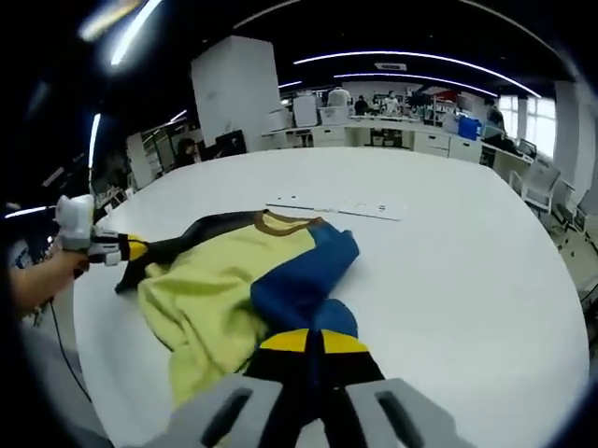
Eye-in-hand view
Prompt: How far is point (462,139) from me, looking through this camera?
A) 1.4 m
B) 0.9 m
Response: A

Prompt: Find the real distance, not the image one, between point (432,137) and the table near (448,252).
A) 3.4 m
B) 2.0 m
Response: B

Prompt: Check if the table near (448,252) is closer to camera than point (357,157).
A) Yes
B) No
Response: A

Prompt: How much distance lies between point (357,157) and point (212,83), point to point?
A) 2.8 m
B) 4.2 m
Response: A

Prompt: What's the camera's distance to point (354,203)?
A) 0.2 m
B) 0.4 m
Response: B

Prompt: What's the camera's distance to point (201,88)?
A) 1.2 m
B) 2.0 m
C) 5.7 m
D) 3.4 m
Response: B

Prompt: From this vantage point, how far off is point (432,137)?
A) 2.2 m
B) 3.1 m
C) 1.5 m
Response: C

